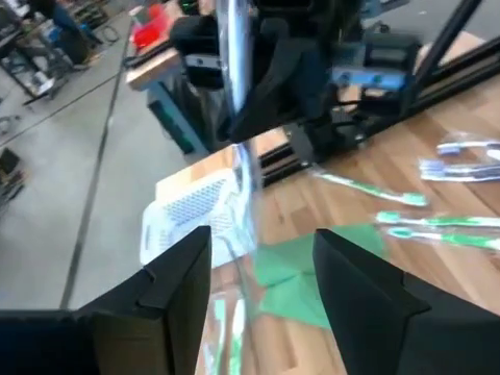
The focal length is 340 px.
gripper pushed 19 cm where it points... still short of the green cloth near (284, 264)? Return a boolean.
true
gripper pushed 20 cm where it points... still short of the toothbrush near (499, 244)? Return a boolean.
true
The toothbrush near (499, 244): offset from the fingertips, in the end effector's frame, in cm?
right: 31.5 cm, down: 14.7 cm and forward: 26.7 cm
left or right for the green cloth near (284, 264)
right
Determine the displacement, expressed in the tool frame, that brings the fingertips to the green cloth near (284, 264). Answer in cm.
right: 6.5 cm, down: 22.2 cm and forward: 34.4 cm
